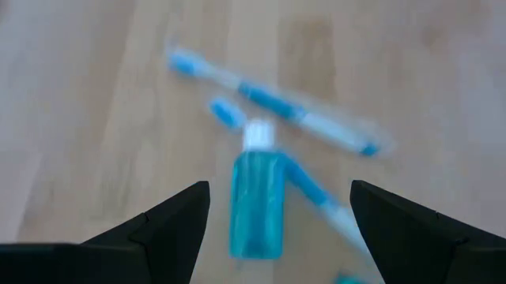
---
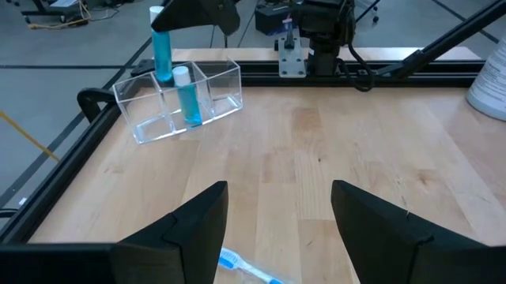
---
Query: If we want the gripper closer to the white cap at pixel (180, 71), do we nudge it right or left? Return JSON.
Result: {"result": "left"}
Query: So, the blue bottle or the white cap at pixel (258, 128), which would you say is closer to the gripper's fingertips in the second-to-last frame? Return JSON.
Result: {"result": "blue bottle"}
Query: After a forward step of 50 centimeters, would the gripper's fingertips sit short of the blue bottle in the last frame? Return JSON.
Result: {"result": false}
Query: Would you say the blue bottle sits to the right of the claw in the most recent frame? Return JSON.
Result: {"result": false}
